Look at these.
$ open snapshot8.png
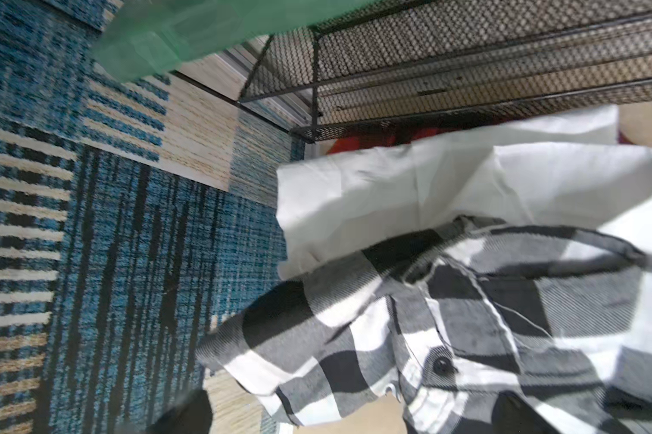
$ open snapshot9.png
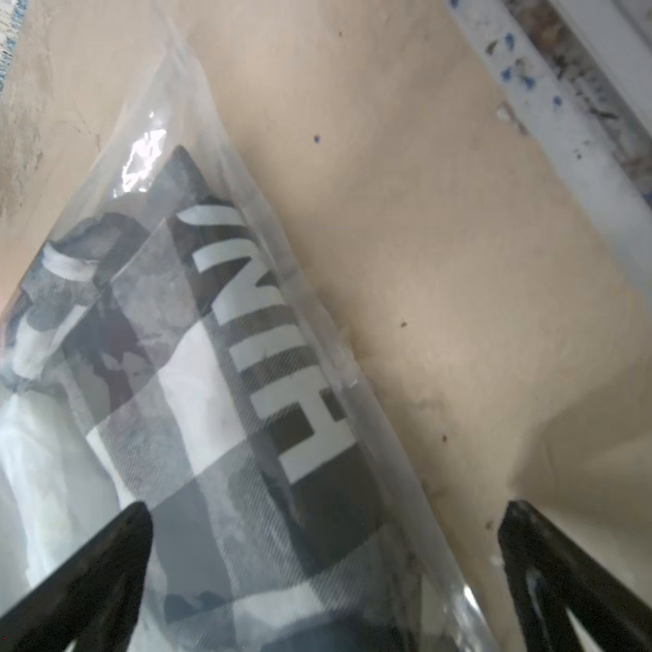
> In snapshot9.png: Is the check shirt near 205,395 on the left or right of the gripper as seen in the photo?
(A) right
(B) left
B
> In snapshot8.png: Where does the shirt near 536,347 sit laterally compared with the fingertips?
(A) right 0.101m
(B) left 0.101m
A
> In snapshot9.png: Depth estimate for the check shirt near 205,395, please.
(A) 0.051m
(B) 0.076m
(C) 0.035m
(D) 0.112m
D
